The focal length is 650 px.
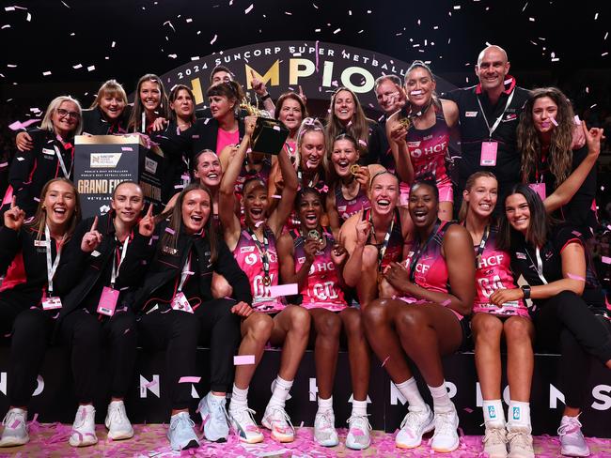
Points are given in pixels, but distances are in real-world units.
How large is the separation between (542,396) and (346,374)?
0.85 metres

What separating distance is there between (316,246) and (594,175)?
5.07 feet

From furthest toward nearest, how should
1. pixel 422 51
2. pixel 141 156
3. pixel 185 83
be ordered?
pixel 422 51 → pixel 185 83 → pixel 141 156

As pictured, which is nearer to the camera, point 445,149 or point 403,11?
point 445,149

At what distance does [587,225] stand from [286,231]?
1577 millimetres

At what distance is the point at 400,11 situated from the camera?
21.2 feet

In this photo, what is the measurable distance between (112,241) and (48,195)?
39 cm

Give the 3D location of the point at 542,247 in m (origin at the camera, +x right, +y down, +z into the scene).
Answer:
(1.06, 0.08, 2.88)

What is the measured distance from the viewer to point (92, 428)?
268 cm

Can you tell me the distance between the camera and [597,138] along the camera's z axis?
325cm

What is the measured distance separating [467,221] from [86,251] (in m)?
1.76

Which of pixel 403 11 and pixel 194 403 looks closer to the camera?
pixel 194 403

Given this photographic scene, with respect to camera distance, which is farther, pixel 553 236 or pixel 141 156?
pixel 141 156

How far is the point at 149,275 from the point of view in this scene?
9.84ft

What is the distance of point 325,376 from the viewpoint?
275cm

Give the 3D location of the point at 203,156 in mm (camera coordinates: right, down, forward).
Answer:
(-529, -378, 3348)

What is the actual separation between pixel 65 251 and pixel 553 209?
7.79 feet

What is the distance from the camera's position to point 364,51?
589 cm

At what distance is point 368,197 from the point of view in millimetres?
3391

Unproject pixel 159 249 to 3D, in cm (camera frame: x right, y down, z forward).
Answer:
(-68, 9, 302)

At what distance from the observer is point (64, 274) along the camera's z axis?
2.91 metres

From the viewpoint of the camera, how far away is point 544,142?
3.38 meters

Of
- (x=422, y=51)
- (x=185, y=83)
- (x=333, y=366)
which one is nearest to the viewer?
(x=333, y=366)
